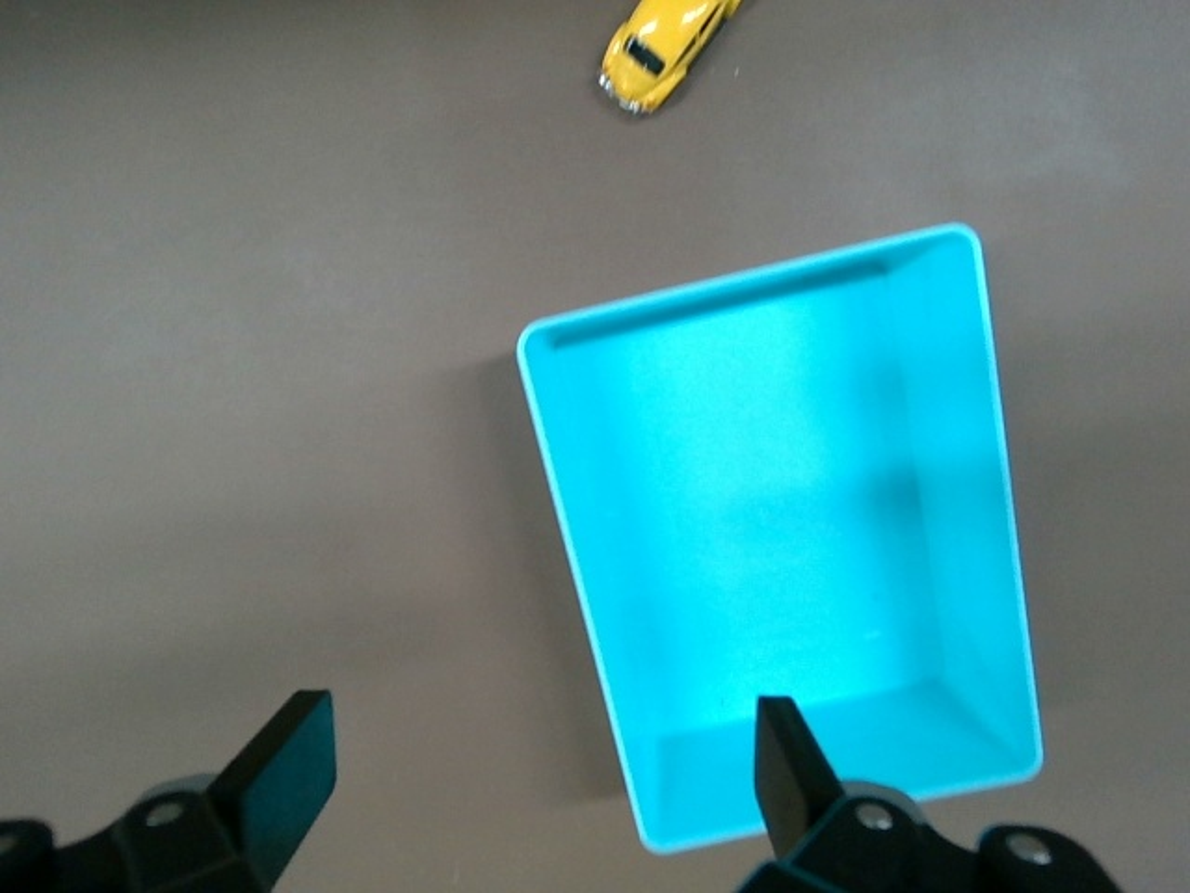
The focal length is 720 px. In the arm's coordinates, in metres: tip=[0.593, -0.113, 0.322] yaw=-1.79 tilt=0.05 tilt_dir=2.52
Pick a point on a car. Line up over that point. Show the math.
Car: pixel (662, 47)
Where the gripper would land: (588, 458)
Offset right in the picture ≈ 0.046 m
Offset up in the picture ≈ 0.248 m
Picture right, in the arm's axes = (cos(yaw), sin(yaw)) = (cos(-1.79), sin(-1.79)) = (-0.217, -0.976)
Picture up, in the arm's axes = (-sin(yaw), cos(yaw)) = (0.976, -0.217)
Move = offset right × picture right + offset up × picture up = 0.046 × (-0.217, -0.976) + 0.248 × (0.976, -0.217) = (0.232, -0.099) m
Goal = tip + move = (0.593, -0.113) + (0.232, -0.099) = (0.825, -0.212) m
Distance to move = √(0.232² + (-0.099)²) = 0.252 m
Lined up already (within 0.02 m)? 0.252 ≥ 0.02, so no
